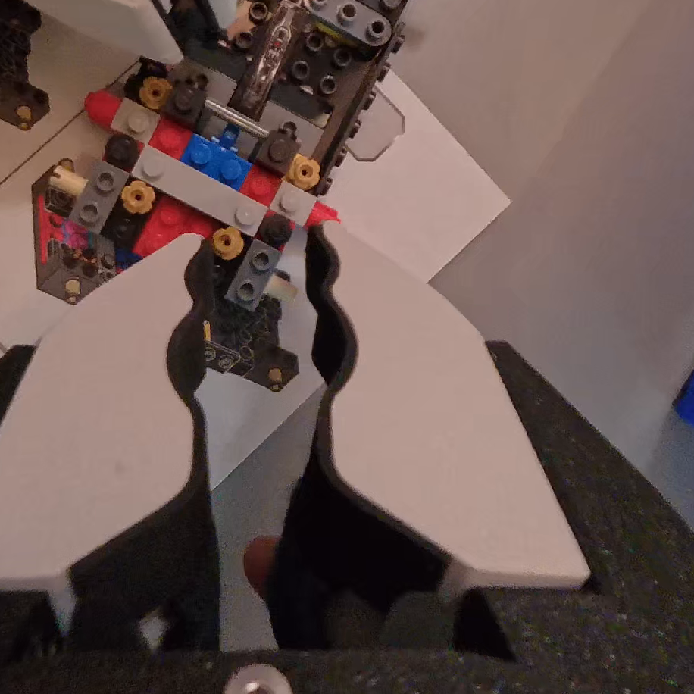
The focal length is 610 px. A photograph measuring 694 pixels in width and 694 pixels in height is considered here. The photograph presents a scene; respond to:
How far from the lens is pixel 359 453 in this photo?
7.9 centimetres

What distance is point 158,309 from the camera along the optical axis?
9.7cm

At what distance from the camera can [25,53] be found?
136mm

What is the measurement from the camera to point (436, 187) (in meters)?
0.167

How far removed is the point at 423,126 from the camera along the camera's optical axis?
0.164 meters

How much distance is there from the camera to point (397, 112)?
0.531 ft

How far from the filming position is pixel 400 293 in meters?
0.107

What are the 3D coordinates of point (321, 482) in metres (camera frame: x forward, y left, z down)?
(0.077, 0.004, 0.016)

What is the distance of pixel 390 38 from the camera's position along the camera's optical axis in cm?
14.6

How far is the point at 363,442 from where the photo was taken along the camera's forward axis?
8.0 centimetres
